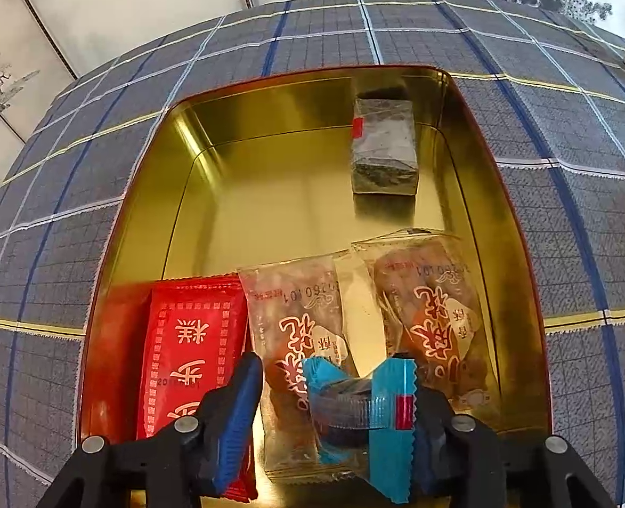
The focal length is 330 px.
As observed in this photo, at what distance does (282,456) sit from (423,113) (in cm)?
20.6

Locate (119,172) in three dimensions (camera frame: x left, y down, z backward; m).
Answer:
(0.167, -0.073, -0.243)

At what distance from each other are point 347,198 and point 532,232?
109mm

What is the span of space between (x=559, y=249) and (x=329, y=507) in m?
0.18

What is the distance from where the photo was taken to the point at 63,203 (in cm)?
24.6

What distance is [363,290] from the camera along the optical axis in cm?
13.2

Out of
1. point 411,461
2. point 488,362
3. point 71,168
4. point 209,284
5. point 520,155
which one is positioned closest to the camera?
point 411,461

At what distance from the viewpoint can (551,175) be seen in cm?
16.8

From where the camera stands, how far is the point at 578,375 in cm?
11.3

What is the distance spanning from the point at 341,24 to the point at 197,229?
29.4cm

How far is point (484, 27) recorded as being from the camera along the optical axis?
0.28m

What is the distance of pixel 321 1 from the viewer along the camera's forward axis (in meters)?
0.37

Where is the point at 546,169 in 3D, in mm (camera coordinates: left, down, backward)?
(-153, -59, -171)

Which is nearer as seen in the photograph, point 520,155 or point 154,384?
point 154,384

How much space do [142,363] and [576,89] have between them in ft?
1.34

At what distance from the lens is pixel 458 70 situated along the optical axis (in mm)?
236

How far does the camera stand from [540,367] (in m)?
0.08

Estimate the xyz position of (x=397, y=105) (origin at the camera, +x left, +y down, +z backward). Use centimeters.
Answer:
(-4.9, -8.9, -17.7)

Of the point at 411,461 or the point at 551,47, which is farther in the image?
the point at 551,47

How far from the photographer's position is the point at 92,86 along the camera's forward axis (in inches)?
15.56

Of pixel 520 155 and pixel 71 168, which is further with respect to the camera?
pixel 71 168

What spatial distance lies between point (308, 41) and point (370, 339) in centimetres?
31.3

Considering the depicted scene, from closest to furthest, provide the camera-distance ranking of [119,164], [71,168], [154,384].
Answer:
[154,384] < [119,164] < [71,168]
